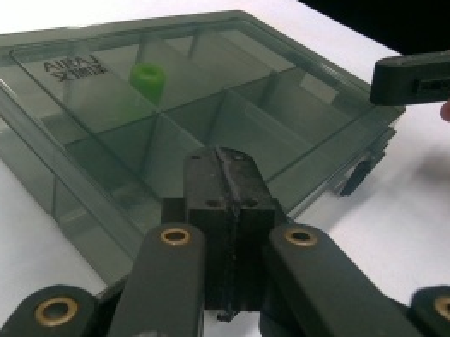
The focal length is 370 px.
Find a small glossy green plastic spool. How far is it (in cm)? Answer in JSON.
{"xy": [148, 79], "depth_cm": 17.8}
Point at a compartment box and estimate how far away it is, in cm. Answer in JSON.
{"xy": [106, 98], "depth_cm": 15.3}
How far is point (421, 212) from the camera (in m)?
0.227
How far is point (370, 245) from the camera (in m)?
0.193
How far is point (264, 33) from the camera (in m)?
0.259
